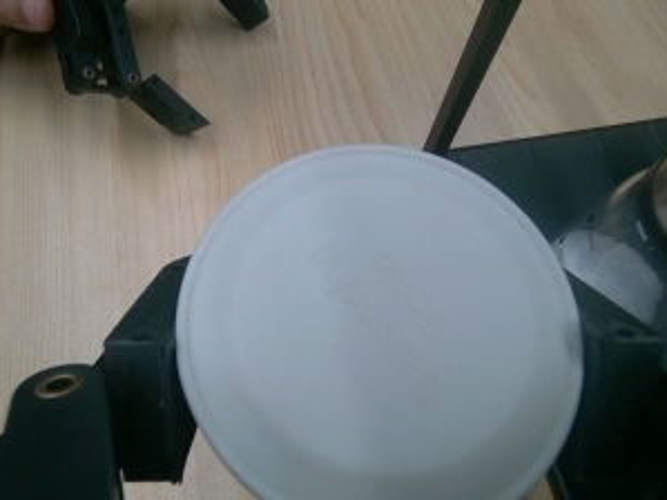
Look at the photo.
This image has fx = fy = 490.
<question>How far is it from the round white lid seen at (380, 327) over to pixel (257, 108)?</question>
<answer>24.4 cm</answer>
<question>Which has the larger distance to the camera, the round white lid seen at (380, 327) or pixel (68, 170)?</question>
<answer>pixel (68, 170)</answer>
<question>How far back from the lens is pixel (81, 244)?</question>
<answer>24.5 cm</answer>
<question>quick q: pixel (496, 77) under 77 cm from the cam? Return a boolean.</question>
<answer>true</answer>
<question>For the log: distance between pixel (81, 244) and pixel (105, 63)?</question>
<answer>9.2 cm</answer>
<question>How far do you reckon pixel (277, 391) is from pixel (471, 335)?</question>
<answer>3.1 cm</answer>
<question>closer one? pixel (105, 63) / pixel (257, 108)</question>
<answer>pixel (105, 63)</answer>
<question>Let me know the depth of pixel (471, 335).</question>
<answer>7.5 cm</answer>
